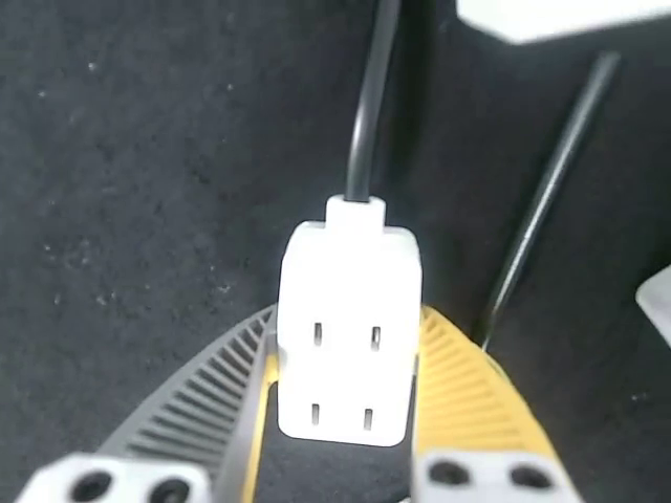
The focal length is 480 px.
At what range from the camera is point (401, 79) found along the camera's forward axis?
99 mm

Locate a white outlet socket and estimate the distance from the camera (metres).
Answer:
[352,313], 0.096 metres

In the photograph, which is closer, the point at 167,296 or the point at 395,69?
the point at 395,69

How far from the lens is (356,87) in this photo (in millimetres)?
100

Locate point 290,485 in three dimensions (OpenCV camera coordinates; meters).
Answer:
(-0.010, 0.070, 0.140)

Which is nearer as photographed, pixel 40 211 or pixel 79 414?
pixel 40 211

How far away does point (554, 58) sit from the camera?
0.313 feet

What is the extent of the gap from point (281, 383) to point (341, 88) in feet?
0.212

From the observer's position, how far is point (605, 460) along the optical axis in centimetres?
13.0

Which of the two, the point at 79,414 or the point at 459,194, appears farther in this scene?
the point at 79,414

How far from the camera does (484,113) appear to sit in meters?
0.100

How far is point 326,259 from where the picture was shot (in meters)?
0.095

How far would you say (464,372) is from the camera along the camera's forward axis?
0.300ft

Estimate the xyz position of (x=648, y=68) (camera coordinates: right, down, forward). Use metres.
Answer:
(0.065, -0.035, 0.095)

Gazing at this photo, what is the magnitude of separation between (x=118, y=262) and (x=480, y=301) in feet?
0.291

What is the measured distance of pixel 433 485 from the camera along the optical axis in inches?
2.67

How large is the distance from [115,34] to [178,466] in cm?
8.4

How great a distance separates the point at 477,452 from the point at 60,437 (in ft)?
0.401
